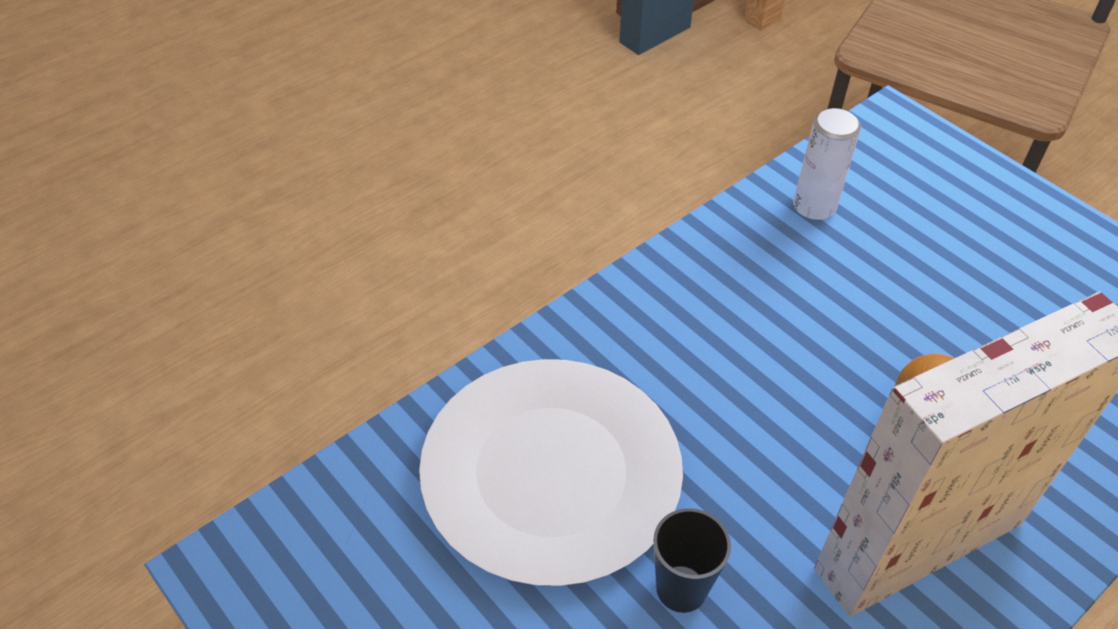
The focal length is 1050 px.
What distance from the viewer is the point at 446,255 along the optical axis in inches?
89.73

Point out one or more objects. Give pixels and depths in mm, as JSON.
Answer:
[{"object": "cup", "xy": [688, 554], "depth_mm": 953}, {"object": "can", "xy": [826, 164], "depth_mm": 1195}]

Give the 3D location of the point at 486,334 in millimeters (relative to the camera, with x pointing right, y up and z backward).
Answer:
(-148, -40, -2139)

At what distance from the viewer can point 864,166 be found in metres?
1.331

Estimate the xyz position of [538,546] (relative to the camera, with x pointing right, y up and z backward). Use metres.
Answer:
(-0.019, -0.216, -0.975)

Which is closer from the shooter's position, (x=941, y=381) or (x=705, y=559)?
(x=941, y=381)

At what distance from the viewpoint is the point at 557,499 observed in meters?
1.012

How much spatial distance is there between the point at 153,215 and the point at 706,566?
1.801 m

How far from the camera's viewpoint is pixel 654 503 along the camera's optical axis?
1001mm

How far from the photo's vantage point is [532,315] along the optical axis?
1165mm

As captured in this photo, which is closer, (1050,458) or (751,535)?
(1050,458)

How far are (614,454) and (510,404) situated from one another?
0.393ft

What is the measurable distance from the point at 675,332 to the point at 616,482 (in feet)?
0.676

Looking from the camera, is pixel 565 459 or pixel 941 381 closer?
pixel 941 381

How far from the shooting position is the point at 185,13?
284.2cm

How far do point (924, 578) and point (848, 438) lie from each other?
0.521ft

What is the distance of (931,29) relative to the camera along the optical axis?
2056 millimetres

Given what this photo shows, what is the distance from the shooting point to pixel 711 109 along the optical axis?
260.8cm
